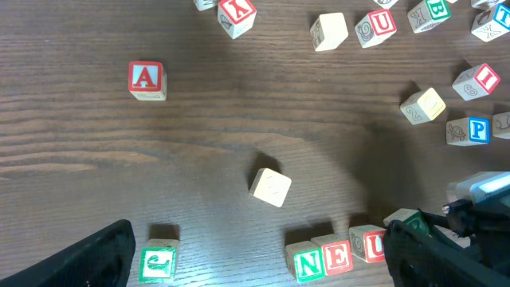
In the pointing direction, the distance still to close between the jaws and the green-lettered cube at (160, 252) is 9 cm.
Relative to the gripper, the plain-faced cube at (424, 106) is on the right.
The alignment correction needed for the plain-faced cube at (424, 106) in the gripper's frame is 20 cm to the right and 2 cm down.
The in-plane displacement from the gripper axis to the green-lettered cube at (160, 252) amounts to 8 cm to the left and 12 cm down.
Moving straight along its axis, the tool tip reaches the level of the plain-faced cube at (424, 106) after 22 cm.
